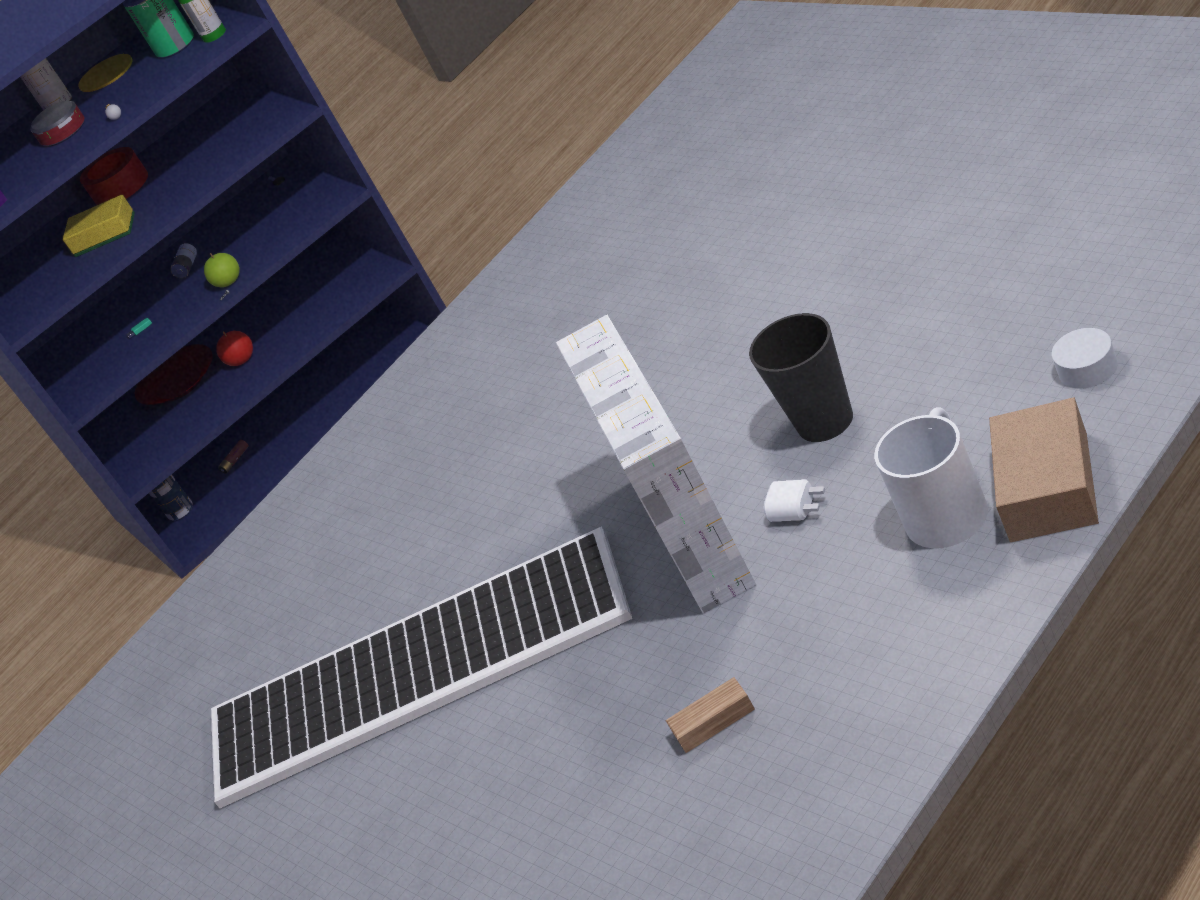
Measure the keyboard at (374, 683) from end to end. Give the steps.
True span: about 43.2 cm
Endpoints: (213, 758), (617, 572)
Apparent span = sqrt((617 - 213)^2 + (758 - 572)^2) = 445 px
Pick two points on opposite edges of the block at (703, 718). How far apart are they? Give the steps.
True span: about 6.9 cm
Endpoints: (676, 736), (745, 692)
Apparent span = sqrt((745 - 676)^2 + (736 - 692)^2) = 82 px
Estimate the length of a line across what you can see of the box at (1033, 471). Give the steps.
True span: about 8.1 cm
Endpoints: (994, 480), (1089, 459)
Apparent span = sqrt((1089 - 994)^2 + (480 - 459)^2) = 97 px
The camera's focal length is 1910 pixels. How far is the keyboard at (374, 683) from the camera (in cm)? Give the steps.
Depth = focal length * true span / apparent span = 1910 * 43.2 / 445 = 185.4 cm
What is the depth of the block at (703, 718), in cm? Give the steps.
Depth = focal length * true span / apparent span = 1910 * 6.9 / 82 = 160.7 cm
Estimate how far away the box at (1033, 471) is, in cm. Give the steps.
Depth = focal length * true span / apparent span = 1910 * 8.1 / 97 = 159.5 cm
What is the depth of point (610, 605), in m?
1.777
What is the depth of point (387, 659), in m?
1.849
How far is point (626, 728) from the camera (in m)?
1.679
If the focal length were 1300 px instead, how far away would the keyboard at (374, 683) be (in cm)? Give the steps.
Depth = focal length * true span / apparent span = 1300 * 43.2 / 445 = 126.2 cm
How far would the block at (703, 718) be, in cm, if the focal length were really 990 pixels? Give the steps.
Depth = focal length * true span / apparent span = 990 * 6.9 / 82 = 83.3 cm
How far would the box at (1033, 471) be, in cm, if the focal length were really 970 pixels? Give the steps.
Depth = focal length * true span / apparent span = 970 * 8.1 / 97 = 81.0 cm
